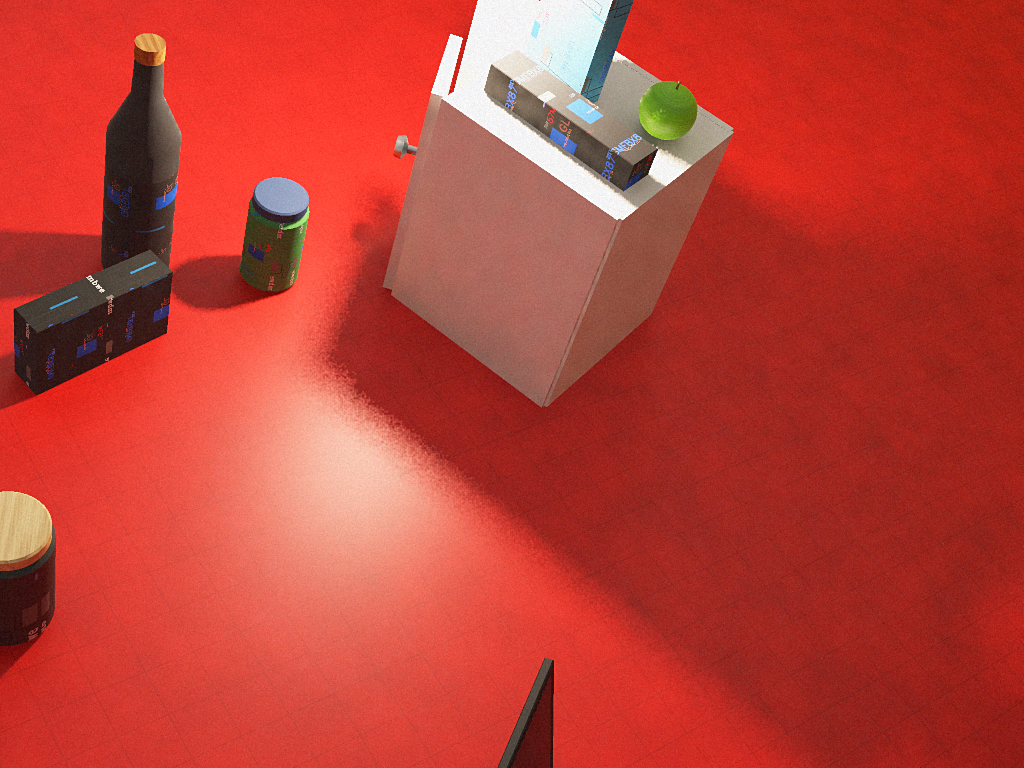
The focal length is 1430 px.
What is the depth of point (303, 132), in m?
1.83
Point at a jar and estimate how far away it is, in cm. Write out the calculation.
Pixel: (274, 234)
Edge pixels: (265, 290), (284, 178)
Span in pixels = sqrt((284 - 265)**2 + (290 - 178)**2) = 114 px
Actual span ~ 13.2 cm
Depth = focal length * actual span / span in pixels = 1430 * 13.2 / 114 = 165.6 cm
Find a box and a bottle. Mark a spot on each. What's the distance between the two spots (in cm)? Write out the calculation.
Box: pixel (91, 321), depth ~ 144.4 cm
Bottle: pixel (141, 164), depth ~ 146.6 cm
Gap in the image plane ~ 16.8 cm
Depth gap = 146.6 - 144.4 = 2.2 cm
Straight-line distance = sqrt(gap in the image plane**2 + depth gap**2) = sqrt(16.8**2 + 2.2**2) = 16.9 cm
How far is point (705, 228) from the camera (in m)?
1.91
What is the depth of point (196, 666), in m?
1.31
